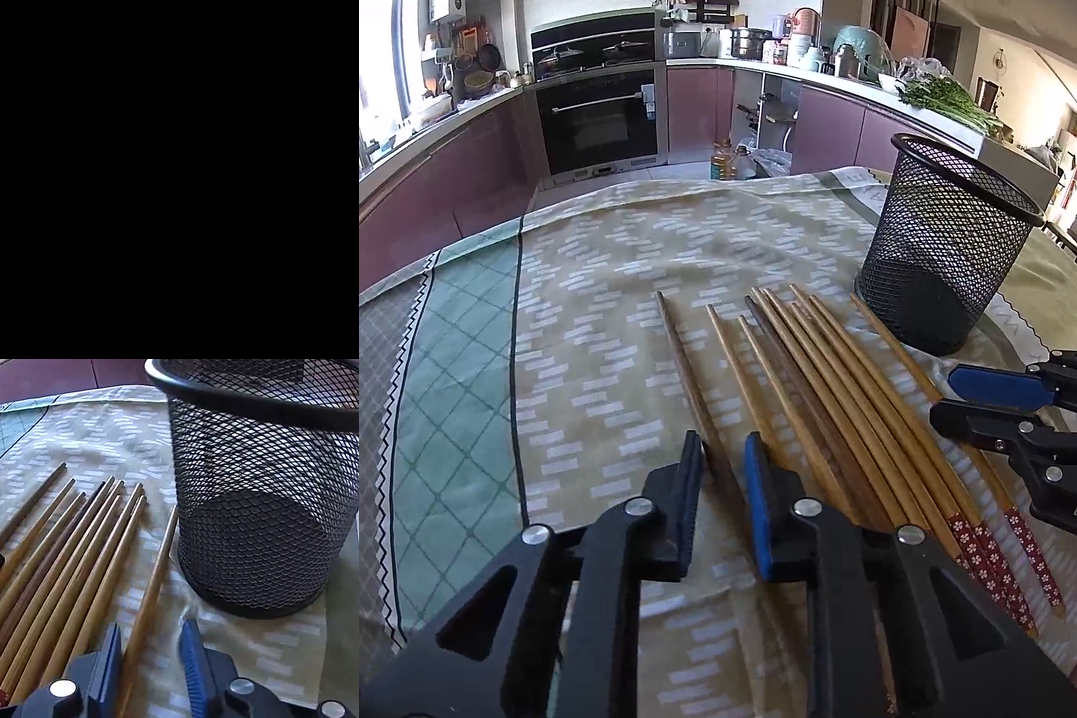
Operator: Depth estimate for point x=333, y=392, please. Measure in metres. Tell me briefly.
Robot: Maybe 0.106 m.
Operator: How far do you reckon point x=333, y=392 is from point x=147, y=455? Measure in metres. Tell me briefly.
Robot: ~0.142 m
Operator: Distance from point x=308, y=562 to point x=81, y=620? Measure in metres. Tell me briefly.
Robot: They're about 0.099 m apart.
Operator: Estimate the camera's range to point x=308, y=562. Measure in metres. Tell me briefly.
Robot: It's about 0.105 m away.
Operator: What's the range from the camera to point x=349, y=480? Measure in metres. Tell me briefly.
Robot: About 0.079 m.
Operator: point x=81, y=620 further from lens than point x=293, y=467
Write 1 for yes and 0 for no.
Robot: 1
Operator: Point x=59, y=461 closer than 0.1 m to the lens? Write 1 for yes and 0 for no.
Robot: 0
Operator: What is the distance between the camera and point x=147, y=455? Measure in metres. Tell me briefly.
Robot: Roughly 0.218 m from the viewpoint.
